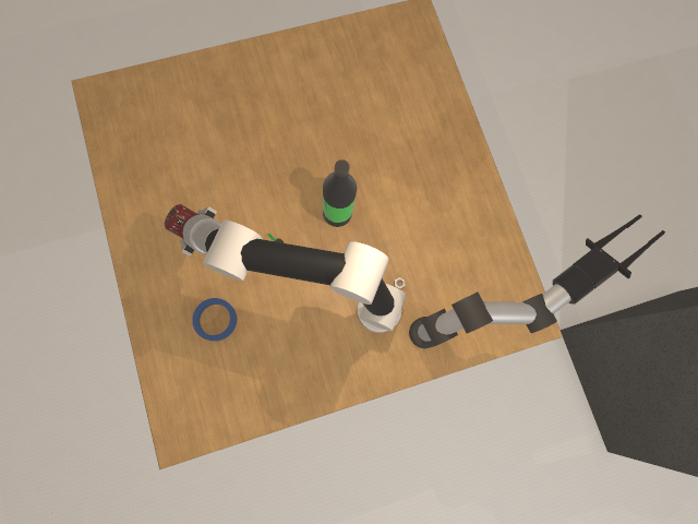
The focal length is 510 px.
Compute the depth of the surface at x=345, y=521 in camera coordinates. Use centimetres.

191.7

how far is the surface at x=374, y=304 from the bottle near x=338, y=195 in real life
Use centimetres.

25.0

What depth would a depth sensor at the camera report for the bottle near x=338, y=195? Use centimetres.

110.3

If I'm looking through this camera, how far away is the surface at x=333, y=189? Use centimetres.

109.3

